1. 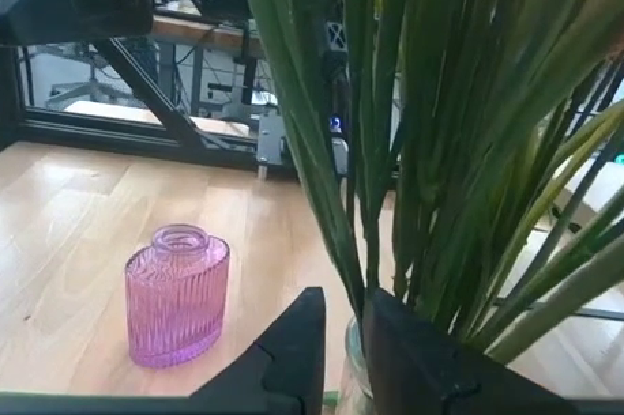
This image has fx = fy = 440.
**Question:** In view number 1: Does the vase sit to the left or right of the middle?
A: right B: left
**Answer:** B

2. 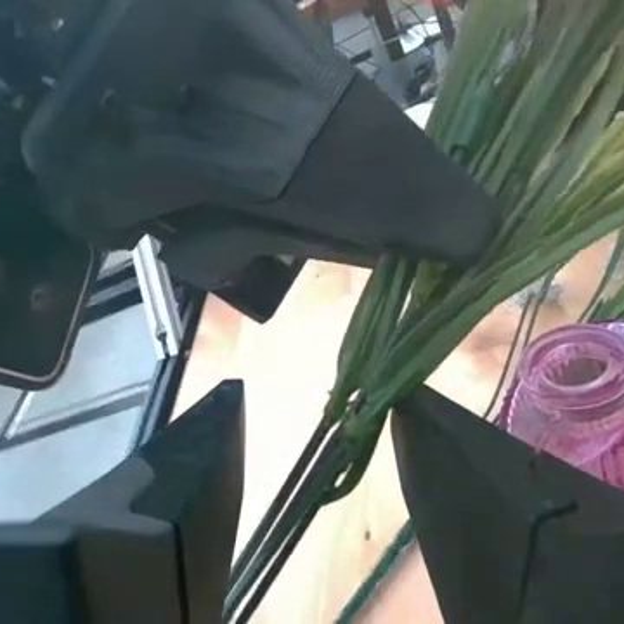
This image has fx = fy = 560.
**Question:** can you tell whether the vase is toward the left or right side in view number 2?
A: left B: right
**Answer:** B

